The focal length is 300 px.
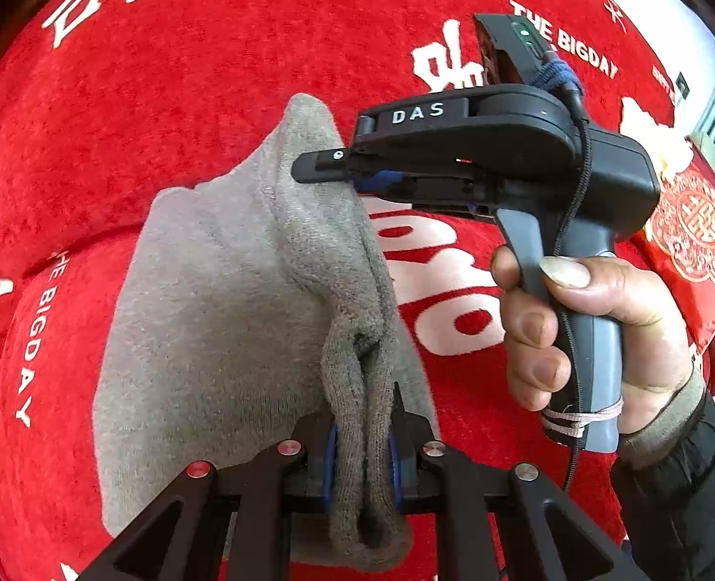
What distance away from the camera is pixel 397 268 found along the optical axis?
0.948ft

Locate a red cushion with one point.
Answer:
(699, 227)

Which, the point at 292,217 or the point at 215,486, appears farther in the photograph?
the point at 292,217

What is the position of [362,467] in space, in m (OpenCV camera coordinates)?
(0.001, 0.053, 0.078)

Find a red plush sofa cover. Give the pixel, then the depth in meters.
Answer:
[168,106], 0.198 meters

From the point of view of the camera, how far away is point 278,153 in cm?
17.6

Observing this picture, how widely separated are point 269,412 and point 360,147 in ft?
0.392

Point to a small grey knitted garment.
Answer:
(207,294)

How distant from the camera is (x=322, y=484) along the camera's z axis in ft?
0.214

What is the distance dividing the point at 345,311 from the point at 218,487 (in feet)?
0.259

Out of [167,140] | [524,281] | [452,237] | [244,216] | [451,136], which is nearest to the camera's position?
[451,136]

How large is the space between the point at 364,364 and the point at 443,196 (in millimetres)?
104

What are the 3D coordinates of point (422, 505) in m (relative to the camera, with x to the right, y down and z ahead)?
(0.017, 0.055, 0.061)

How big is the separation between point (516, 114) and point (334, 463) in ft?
0.388

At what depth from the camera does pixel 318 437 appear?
0.082 m

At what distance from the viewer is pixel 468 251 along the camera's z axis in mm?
331

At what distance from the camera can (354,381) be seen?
9.7 cm

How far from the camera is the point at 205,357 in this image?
126 mm

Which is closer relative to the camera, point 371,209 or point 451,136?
point 451,136

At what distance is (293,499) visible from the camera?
0.061 metres
